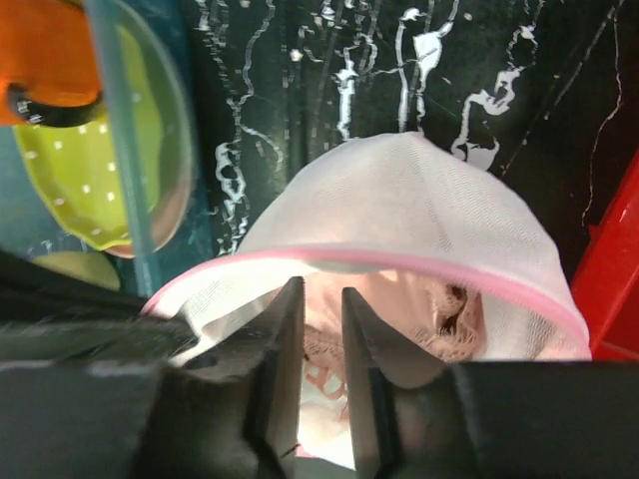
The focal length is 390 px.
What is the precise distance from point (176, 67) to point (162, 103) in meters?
0.030

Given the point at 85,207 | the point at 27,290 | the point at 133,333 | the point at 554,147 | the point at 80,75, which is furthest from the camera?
the point at 85,207

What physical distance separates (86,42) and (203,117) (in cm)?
9.0

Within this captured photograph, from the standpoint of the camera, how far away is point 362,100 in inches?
8.82

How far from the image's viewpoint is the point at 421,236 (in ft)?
0.430

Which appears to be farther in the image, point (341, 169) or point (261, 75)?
point (261, 75)

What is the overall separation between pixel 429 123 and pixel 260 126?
0.376ft

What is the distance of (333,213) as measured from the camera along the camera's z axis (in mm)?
151

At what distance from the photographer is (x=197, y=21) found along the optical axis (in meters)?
0.263

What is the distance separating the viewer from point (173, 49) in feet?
0.879

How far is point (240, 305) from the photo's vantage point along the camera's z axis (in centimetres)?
16.9

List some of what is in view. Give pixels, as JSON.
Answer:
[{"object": "lace", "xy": [474, 309]}]

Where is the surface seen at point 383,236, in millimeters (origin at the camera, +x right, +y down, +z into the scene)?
(21, -3, 135)

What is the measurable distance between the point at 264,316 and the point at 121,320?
0.260 feet

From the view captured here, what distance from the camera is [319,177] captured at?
0.171m

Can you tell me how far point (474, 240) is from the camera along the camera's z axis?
0.126 m

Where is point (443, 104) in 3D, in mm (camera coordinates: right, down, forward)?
(63, -73, 203)

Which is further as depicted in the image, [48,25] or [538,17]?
[48,25]
